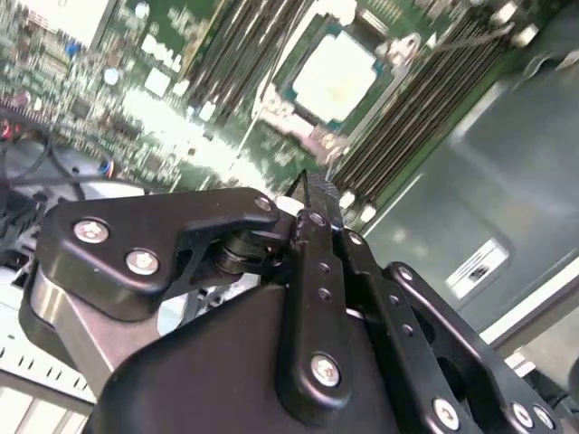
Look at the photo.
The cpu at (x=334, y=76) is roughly 4.4 centimetres across.
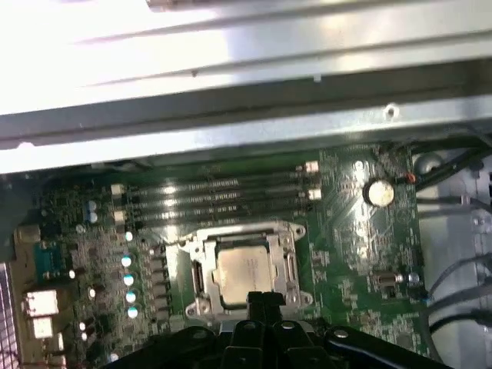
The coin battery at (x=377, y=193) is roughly 2.4 centimetres across.
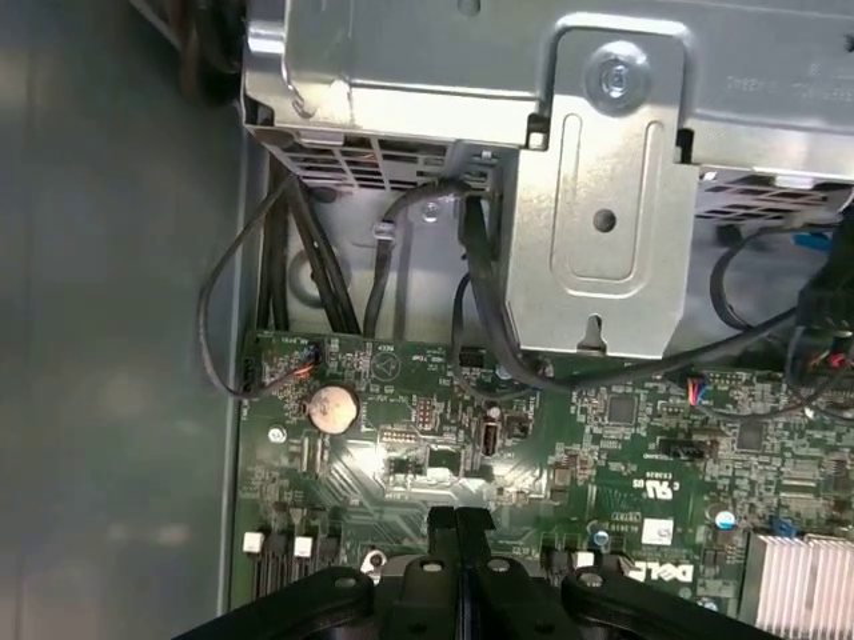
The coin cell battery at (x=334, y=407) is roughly 2.3 centimetres across.
